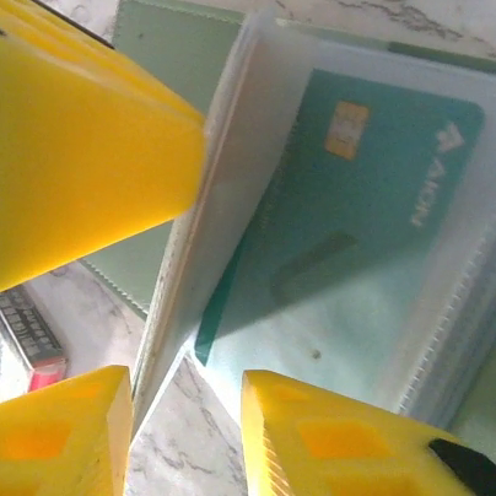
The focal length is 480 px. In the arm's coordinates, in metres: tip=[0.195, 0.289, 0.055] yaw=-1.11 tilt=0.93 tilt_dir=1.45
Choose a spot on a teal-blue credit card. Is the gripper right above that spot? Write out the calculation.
Teal-blue credit card: pixel (344, 214)
Going straight down, the gripper lands at: (284, 361)
Error right in the image ≈ 0.016 m
Error up in the image ≈ 0.034 m
Image right, in the arm's axes = (cos(yaw), sin(yaw)) = (cos(-1.11), sin(-1.11)) = (0.445, -0.896)
Image up, in the arm's axes = (-sin(yaw), cos(yaw)) = (0.896, 0.445)
Move = error right × image right + error up × image up = 0.016 × (0.445, -0.896) + 0.034 × (0.896, 0.445) = (0.038, 0.001) m
New position = tip + move = (0.195, 0.289) + (0.038, 0.001) = (0.233, 0.290) m
Distance to move = √(0.038² + 0.001²) = 0.038 m
Lined up (within 0.02 m)? 0.038 ≥ 0.02, so no
